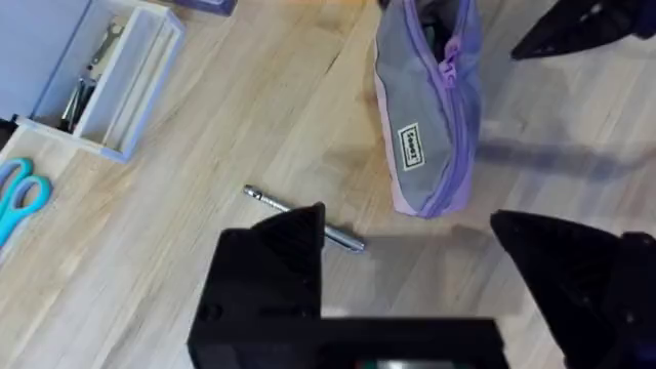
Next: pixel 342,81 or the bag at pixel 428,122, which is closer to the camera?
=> The bag at pixel 428,122.
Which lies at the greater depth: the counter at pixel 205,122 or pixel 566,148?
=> The counter at pixel 205,122.
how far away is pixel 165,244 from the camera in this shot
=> Roughly 40.9 centimetres.
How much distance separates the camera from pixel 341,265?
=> Roughly 37.2 centimetres.
